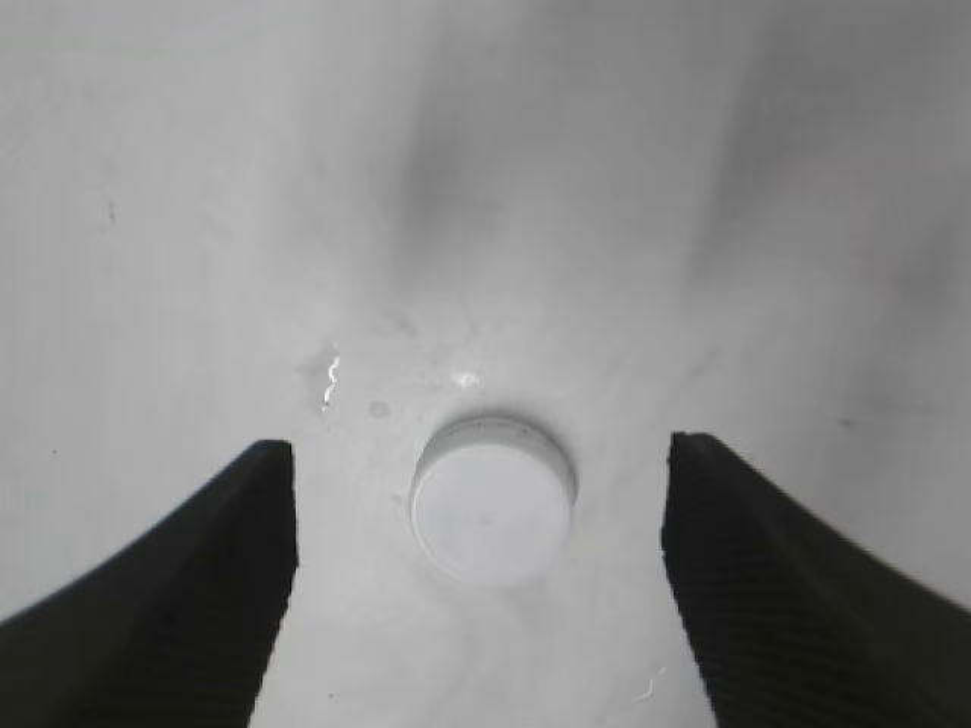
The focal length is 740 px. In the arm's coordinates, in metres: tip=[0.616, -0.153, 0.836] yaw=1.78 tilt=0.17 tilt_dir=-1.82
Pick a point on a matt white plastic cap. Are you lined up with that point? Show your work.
Matt white plastic cap: pixel (493, 489)
Going straight down, the gripper lands at: (511, 371)
Offset right in the picture ~ -0.004 m
Offset up in the picture ~ -0.029 m
Picture right, in the arm's axes = (cos(yaw), sin(yaw)) = (cos(1.78), sin(1.78)) = (-0.208, 0.978)
Picture up, in the arm's axes = (-sin(yaw), cos(yaw)) = (-0.978, -0.208)
Move = offset right * picture right + offset up * picture up = -0.004 * (-0.208, 0.978) + (-0.029) * (-0.978, -0.208) = (0.029, 0.002) m
New position = tip + move = (0.616, -0.153) + (0.029, 0.002) = (0.645, -0.151) m
Length of the move = sqrt(0.029**2 + 0.002**2) = 0.029 m
Lined up (within 0.02 m)? 0.029 >= 0.02, so no
